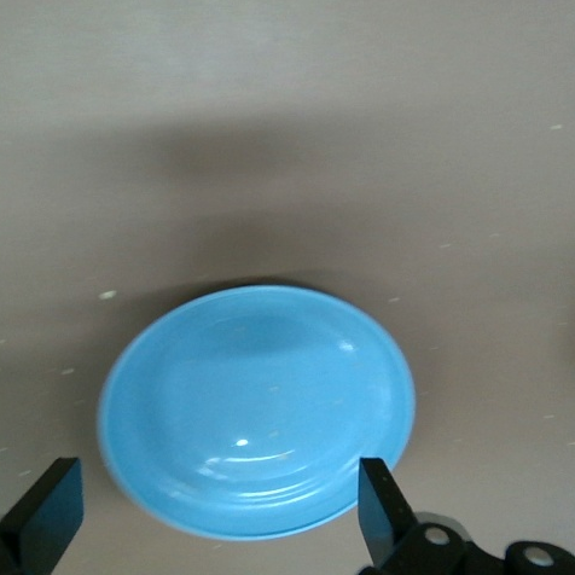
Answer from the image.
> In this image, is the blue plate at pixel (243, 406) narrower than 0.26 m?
Yes.
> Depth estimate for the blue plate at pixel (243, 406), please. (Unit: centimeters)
31.7
